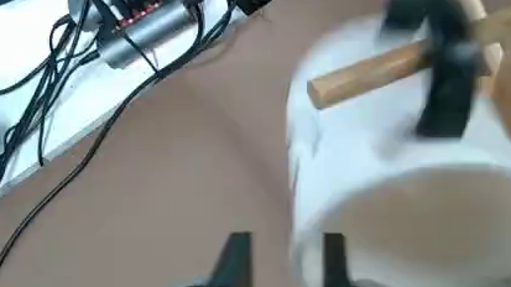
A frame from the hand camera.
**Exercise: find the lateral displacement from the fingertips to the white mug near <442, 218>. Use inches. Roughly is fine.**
right 2

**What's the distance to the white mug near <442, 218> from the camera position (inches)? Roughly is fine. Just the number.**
8

